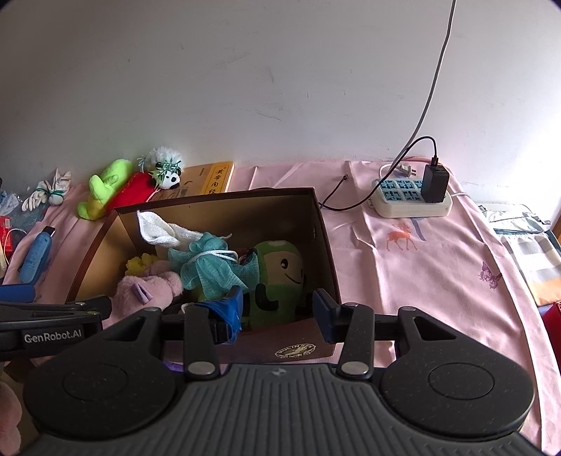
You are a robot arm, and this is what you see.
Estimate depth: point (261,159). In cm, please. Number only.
64.2
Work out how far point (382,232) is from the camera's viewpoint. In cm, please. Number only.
43.3
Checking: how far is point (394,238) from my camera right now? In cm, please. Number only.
42.1
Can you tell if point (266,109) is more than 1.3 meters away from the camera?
no
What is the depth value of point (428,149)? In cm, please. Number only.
61.0
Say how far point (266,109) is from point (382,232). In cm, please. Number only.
37.1
